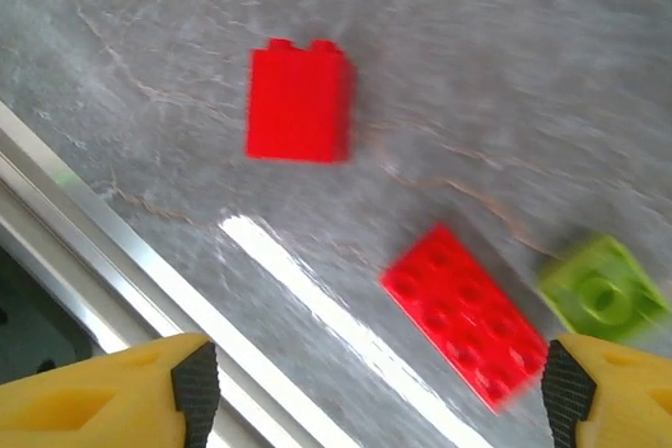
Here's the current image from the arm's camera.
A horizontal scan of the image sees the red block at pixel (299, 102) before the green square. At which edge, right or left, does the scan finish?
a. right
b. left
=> a
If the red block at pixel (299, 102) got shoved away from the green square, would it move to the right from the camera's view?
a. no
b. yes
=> a
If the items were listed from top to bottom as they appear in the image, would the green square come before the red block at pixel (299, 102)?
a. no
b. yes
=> a
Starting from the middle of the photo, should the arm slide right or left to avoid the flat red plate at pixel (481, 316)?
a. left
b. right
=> a
